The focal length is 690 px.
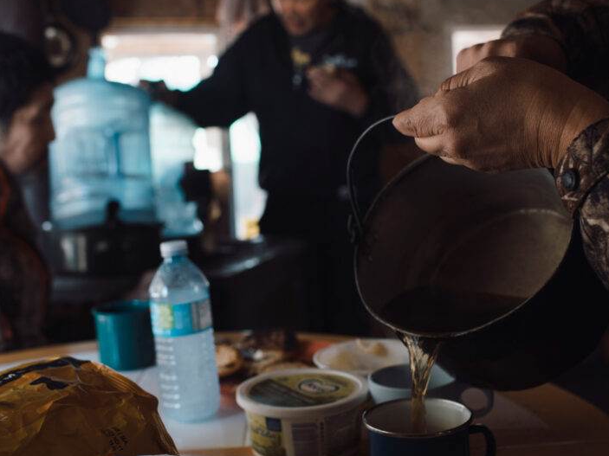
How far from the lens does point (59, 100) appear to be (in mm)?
3817

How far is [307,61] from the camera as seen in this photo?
110 inches

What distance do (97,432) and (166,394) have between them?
405mm

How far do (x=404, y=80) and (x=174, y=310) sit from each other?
1.88 m

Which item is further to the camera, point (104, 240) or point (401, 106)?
point (401, 106)

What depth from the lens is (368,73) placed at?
2781 millimetres

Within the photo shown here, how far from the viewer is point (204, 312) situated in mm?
1150

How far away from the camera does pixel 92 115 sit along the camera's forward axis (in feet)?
11.5

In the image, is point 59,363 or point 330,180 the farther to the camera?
point 330,180

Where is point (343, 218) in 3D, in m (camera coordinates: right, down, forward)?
(0.16, -0.04, 2.81)

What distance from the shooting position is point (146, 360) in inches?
52.2

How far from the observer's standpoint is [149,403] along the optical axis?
0.83 metres

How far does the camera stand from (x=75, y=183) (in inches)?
137

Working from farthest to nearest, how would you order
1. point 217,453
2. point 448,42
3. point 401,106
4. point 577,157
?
point 448,42 > point 401,106 > point 217,453 > point 577,157

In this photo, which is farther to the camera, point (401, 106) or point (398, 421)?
point (401, 106)

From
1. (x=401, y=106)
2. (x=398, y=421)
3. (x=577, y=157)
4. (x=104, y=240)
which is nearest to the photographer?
(x=577, y=157)

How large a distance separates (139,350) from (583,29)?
96cm

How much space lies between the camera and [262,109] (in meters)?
2.91

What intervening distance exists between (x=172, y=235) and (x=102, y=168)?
3.97 feet

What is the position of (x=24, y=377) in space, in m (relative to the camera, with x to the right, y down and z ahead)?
(-0.33, 0.17, 0.80)

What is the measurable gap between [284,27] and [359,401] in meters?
2.24

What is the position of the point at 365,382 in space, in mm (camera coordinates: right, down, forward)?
(88, 225, 1011)

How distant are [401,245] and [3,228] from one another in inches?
47.4
